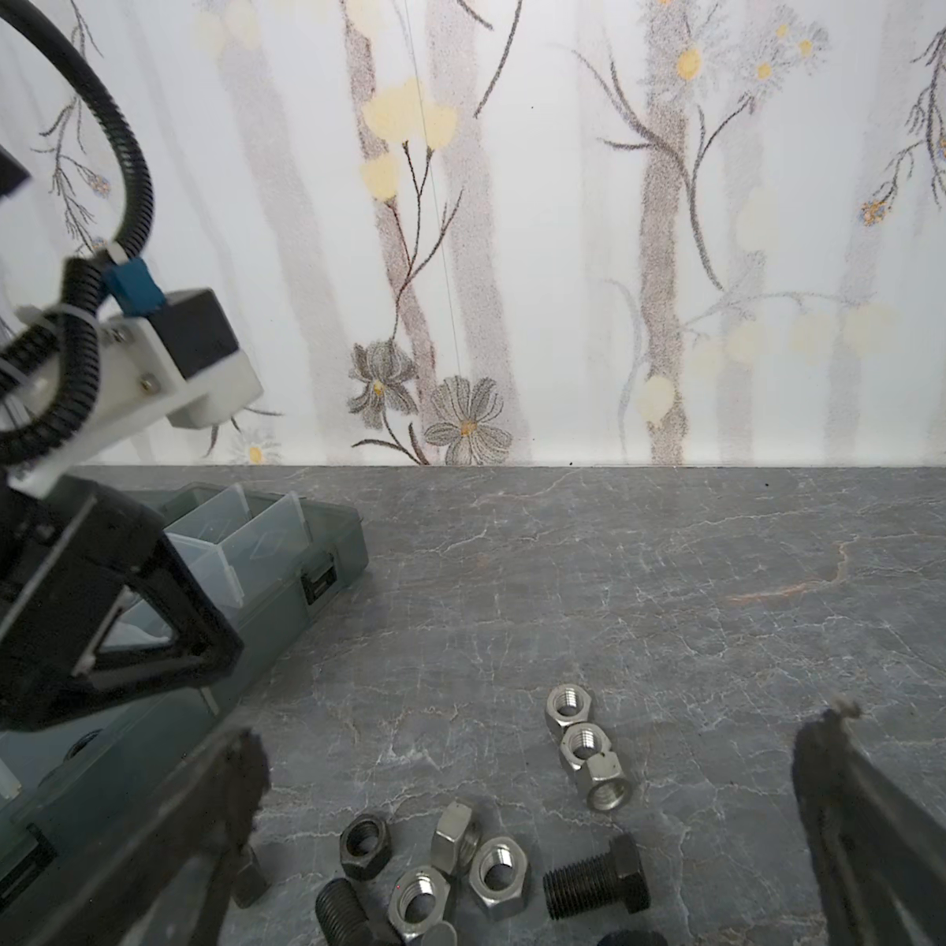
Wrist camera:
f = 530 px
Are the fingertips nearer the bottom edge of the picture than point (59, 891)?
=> no
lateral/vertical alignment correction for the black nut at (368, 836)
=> left: 72 millimeters, then down: 179 millimeters
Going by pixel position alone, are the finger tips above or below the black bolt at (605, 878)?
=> above
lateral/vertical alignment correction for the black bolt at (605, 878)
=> right: 35 millimeters, then down: 149 millimeters
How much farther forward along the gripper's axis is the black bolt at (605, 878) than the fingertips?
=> approx. 60 millimeters
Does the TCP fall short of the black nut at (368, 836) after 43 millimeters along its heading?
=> yes
